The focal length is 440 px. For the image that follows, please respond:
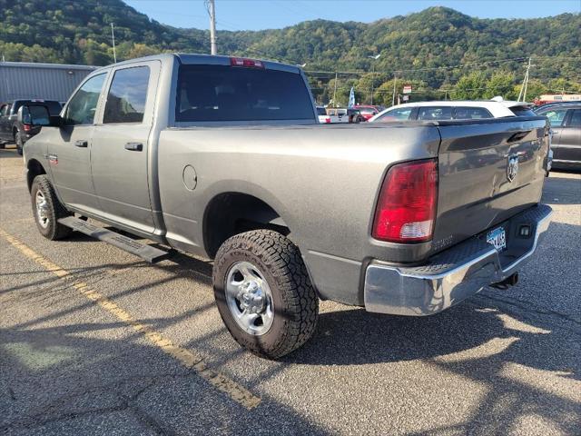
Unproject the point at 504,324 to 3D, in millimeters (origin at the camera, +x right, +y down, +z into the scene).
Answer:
(1596, 796, 3312)

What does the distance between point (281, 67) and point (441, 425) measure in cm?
339

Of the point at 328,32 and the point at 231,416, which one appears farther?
the point at 328,32

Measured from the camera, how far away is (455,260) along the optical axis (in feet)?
7.64

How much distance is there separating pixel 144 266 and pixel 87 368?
184 centimetres

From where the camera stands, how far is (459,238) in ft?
8.26

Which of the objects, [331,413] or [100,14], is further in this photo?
[100,14]

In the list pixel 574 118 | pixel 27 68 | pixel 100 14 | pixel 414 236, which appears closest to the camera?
pixel 414 236

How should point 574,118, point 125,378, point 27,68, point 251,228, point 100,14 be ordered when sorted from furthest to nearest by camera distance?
point 100,14 → point 27,68 → point 574,118 → point 251,228 → point 125,378

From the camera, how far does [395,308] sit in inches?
88.5

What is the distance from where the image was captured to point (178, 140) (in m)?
3.18

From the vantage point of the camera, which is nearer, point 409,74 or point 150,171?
point 150,171

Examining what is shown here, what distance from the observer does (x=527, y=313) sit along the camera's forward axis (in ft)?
11.4

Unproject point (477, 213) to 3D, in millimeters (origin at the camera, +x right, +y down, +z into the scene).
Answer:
(1091, -24, 2582)

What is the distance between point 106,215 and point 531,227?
361cm

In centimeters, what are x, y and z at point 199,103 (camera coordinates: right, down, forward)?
(-75, -95, 365)

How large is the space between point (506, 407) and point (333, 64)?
78.3 m

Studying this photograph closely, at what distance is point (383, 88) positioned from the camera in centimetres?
7675

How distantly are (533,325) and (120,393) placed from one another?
9.44 feet

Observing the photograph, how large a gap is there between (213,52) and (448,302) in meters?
20.0

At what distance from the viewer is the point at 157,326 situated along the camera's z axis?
331cm

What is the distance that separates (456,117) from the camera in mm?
8109

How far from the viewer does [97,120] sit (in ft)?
13.7
